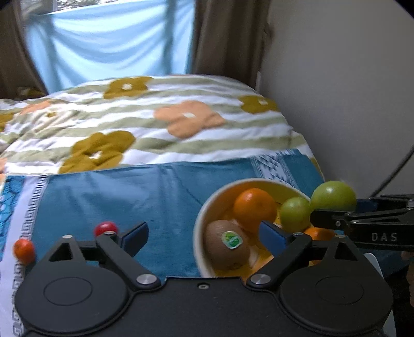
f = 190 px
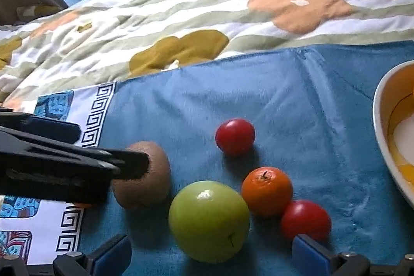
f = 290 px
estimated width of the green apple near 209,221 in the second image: 53 mm
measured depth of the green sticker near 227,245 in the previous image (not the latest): 199 mm
